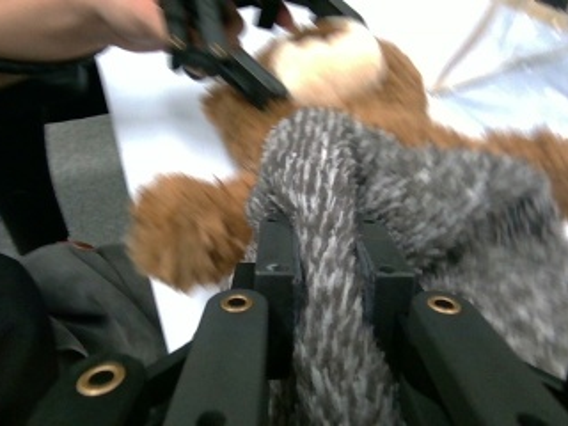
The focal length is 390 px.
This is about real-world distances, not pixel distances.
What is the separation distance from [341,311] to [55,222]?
525 millimetres

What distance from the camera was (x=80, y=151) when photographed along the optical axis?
1.43 meters

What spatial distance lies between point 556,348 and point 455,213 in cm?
3.6

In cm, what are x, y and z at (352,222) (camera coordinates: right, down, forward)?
(1.5, 0.2, 8.7)

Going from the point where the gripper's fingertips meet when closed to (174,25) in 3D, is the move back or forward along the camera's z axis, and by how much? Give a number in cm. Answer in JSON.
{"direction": "forward", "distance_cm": 10.5}

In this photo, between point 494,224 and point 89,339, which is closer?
point 494,224

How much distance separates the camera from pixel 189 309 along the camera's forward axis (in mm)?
238

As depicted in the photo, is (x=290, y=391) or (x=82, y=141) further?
(x=82, y=141)

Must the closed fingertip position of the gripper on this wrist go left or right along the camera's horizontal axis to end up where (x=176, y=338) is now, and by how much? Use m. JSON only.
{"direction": "left", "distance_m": 0.070}

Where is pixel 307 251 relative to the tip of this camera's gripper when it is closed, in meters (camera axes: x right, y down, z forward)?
(-0.002, 0.002, -0.031)

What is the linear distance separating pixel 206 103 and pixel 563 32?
1.466 ft

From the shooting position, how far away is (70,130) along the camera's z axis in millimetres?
1520

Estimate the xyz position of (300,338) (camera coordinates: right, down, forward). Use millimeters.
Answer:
(3, 23, 72)

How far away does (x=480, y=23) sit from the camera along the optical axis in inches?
12.06

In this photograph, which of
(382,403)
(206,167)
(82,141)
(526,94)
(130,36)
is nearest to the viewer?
(382,403)

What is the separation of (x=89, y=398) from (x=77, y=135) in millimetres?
1677

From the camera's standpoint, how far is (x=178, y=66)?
0.22 meters

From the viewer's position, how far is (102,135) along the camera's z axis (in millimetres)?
1487

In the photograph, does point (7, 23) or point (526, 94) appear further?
point (526, 94)

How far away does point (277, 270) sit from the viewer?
7.3 centimetres

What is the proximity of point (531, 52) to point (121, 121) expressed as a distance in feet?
1.44

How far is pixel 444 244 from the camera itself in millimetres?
95

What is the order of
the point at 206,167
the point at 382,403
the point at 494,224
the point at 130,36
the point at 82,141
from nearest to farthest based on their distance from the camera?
the point at 382,403
the point at 494,224
the point at 130,36
the point at 206,167
the point at 82,141

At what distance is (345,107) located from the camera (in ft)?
0.67

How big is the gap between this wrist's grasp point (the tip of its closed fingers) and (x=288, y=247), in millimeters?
32

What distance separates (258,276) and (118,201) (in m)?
1.29

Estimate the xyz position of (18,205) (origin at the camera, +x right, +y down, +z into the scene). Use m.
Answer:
(-0.316, -0.009, 0.452)
